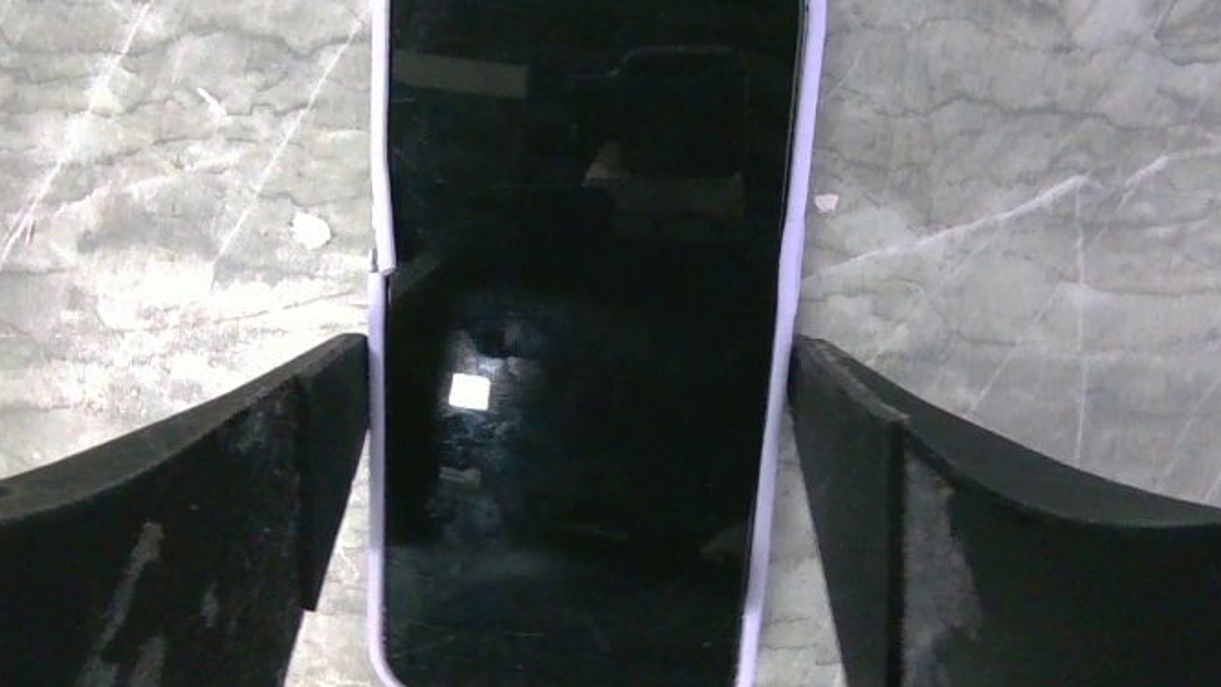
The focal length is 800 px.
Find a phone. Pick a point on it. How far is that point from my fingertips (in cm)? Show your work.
Where the fingertips would meet: at (579, 360), depth ~ 14.9 cm
Phone: at (598, 39), depth ~ 13.7 cm
Forward = object depth - fingertip depth = 13.7 - 14.9 = -1.2 cm
Right of the fingertips ~ 0.4 cm
Down from the fingertips ~ -5.7 cm
Straight-line distance = sqrt(forward**2 + right**2 + down**2) = sqrt((-1.2)**2 + 0.4**2 + (-5.7)**2) = 5.8 cm
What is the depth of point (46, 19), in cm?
14.8
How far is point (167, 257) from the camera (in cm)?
15.5
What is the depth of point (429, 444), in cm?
14.8
